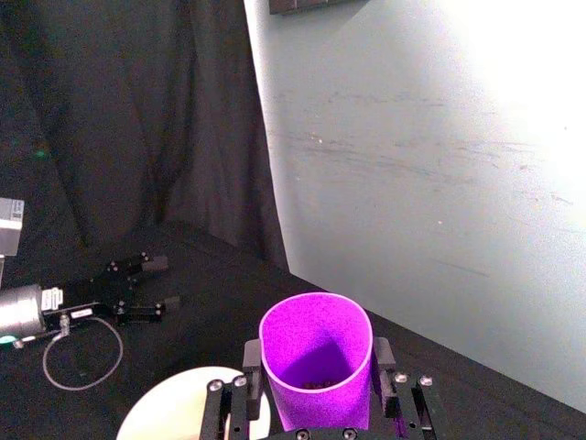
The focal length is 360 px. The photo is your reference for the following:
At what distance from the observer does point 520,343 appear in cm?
71.5

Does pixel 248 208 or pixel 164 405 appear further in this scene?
pixel 248 208

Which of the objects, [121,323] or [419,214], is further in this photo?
[419,214]

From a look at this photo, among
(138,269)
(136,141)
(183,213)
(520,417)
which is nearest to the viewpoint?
(520,417)

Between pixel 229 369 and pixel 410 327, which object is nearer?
pixel 229 369

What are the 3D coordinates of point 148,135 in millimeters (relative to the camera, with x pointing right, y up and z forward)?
(-348, 207, 870)

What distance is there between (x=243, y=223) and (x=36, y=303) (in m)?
0.666

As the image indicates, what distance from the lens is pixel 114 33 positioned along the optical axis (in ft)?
2.500

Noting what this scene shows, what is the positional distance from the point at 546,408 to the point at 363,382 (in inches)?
14.89

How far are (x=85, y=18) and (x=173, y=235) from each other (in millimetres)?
489

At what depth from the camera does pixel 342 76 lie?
0.801 m

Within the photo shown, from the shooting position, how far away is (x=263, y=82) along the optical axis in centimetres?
98.3

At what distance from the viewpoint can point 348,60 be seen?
2.549ft

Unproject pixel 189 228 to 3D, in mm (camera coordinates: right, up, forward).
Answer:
(-259, -20, 912)

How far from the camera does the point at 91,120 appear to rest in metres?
0.779

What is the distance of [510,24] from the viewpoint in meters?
0.558

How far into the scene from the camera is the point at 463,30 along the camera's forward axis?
0.606m

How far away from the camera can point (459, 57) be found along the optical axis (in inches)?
24.54

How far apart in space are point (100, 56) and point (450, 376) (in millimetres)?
867

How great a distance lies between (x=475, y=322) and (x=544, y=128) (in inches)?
16.35

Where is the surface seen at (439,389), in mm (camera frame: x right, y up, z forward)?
(175, -200, 425)

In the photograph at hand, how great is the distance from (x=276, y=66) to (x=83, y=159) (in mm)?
517

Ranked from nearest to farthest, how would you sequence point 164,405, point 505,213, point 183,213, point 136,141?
point 164,405 < point 505,213 < point 136,141 < point 183,213
